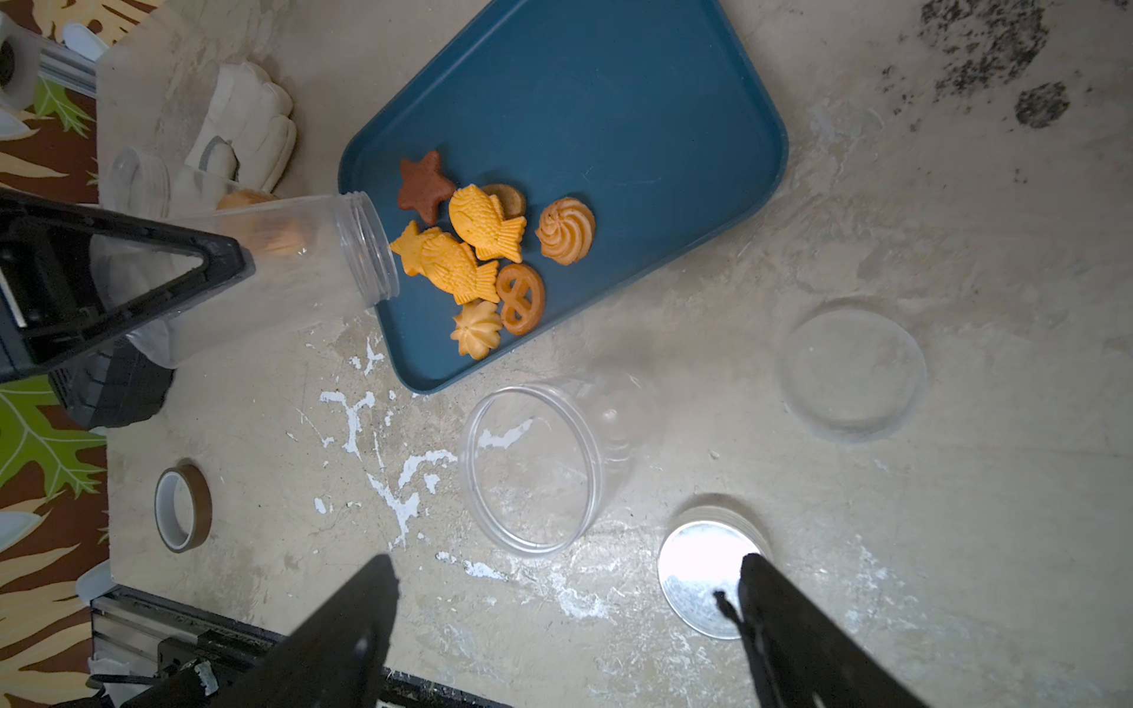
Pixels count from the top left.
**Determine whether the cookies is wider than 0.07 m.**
no

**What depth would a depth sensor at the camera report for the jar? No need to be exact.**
Roughly 0.21 m from the viewpoint.

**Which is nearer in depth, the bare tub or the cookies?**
The bare tub, by the look of it.

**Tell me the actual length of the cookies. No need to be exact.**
around 0.06 m

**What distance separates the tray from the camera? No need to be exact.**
Roughly 0.26 m from the viewpoint.

